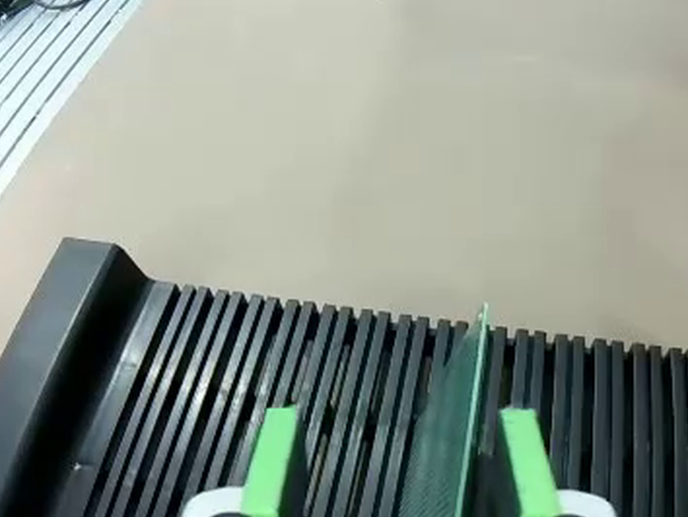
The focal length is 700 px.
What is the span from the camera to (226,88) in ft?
1.370

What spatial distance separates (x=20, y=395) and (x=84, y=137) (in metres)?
0.211

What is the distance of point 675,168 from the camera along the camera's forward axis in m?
0.344

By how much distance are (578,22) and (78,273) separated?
0.353 meters

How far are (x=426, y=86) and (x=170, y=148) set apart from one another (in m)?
0.154

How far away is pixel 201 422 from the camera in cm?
25.6

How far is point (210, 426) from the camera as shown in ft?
0.828

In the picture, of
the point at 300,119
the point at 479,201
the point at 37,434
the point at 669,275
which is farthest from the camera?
the point at 300,119

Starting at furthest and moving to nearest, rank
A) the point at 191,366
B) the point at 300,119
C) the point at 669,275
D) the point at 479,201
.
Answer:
1. the point at 300,119
2. the point at 479,201
3. the point at 669,275
4. the point at 191,366

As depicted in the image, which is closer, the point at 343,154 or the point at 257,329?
the point at 257,329

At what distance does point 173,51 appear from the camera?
1.482 ft

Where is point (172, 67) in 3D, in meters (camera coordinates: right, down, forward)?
(-0.115, -0.126, 0.440)

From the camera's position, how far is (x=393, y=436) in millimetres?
247

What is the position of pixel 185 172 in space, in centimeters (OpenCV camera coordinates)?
(-8.7, -4.7, 37.4)

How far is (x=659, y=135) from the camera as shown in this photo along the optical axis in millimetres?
361

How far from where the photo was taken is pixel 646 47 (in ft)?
1.354

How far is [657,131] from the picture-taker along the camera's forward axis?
1.191 feet

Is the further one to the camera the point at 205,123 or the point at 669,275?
the point at 205,123

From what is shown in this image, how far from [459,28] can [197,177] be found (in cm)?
20.1

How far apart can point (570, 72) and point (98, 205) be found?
28.8 cm

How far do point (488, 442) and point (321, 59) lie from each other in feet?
0.906

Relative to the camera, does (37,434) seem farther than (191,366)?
No

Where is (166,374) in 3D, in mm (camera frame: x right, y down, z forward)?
(-71, 46, 268)
